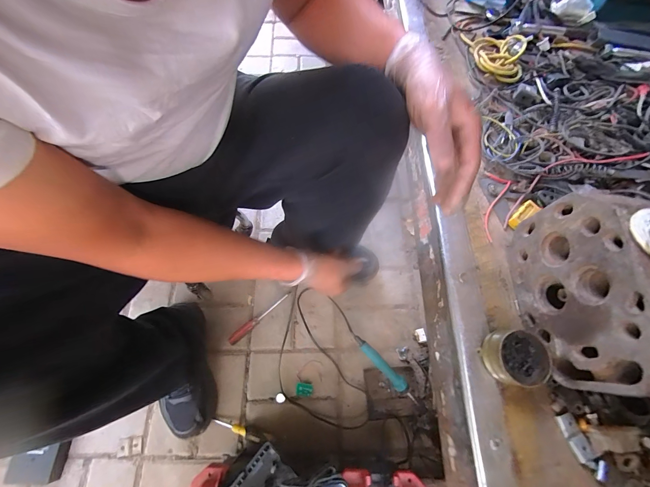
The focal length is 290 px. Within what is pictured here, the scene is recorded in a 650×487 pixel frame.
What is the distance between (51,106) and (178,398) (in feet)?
1.822

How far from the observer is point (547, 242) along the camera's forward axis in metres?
0.356

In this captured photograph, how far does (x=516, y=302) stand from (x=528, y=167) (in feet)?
0.737

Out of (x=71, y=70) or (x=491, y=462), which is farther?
(x=491, y=462)

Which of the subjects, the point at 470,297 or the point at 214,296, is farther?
the point at 214,296

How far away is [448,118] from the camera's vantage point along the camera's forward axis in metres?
0.263

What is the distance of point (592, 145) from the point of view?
1.570 ft

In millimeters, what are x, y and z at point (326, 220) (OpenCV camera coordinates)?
(2, -35, 426)

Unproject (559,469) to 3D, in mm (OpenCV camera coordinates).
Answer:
(267, 258, 325)

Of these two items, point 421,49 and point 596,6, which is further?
point 596,6

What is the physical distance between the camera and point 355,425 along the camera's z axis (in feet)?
1.950

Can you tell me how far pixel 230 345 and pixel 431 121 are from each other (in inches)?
24.09

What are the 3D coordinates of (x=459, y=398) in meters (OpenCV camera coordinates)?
(0.174, 0.201, 0.369)

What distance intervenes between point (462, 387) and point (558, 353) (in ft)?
0.383

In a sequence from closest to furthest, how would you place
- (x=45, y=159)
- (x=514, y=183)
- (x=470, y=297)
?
1. (x=45, y=159)
2. (x=470, y=297)
3. (x=514, y=183)

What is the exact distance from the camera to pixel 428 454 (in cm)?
58.4

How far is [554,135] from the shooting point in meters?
0.493

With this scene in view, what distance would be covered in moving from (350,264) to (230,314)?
34.8 cm

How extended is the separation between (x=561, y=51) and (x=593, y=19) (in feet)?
0.354

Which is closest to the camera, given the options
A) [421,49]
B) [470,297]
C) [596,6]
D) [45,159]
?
[45,159]

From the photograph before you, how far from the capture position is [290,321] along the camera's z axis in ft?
2.178

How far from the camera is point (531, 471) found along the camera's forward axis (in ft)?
1.059

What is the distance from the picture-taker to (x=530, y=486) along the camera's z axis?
0.316 m
